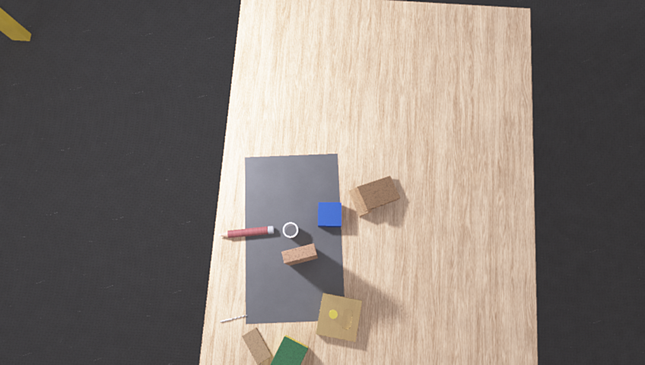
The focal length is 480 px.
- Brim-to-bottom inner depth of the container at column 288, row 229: 1 inch
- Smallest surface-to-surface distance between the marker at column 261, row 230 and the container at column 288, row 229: 1 inch
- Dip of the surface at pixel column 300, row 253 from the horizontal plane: 1 deg
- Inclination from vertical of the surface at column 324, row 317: 90 deg
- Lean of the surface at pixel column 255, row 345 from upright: 90 deg
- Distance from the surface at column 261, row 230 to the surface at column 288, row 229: 3 inches
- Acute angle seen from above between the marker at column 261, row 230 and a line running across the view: 6 deg
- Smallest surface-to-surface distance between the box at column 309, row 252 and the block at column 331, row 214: 2 inches
